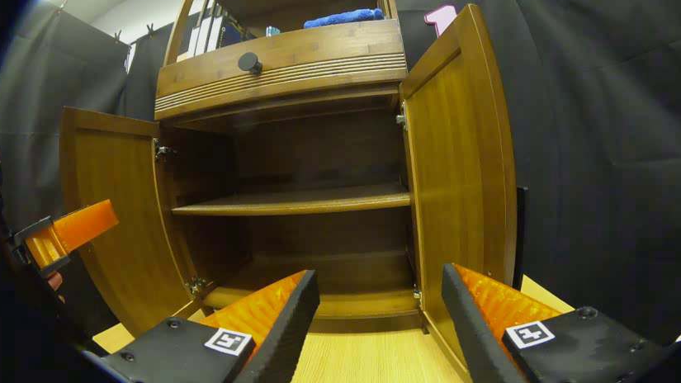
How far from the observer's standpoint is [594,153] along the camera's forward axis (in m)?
0.649

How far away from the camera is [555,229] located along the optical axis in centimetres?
82.8

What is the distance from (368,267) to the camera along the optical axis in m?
0.814

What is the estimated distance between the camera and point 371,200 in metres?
0.521

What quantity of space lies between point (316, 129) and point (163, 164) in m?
0.483

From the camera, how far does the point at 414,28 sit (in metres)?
0.946

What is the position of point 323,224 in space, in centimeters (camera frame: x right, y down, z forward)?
(-5.7, 13.0, 89.4)

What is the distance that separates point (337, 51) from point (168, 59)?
521 millimetres

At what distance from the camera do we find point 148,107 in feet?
3.052

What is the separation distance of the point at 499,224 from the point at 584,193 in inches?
38.70

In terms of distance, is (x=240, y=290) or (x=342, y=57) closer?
(x=342, y=57)

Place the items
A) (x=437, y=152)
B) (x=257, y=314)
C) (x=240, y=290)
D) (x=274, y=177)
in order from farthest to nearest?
(x=274, y=177) → (x=240, y=290) → (x=437, y=152) → (x=257, y=314)

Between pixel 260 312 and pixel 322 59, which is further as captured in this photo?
pixel 322 59

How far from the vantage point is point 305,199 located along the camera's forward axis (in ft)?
2.046

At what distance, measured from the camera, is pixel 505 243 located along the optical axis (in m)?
0.165

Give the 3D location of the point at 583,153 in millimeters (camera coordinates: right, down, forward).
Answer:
(929, -130, 692)

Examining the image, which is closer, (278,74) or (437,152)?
(437,152)

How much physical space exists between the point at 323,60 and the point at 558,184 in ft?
3.335

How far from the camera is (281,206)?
550mm

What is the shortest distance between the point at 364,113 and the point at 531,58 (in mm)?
825

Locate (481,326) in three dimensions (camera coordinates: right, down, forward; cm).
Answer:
(4.9, 6.0, 7.7)

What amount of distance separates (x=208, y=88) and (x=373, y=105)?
39.4 centimetres

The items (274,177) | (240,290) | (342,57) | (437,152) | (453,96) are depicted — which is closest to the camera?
(453,96)
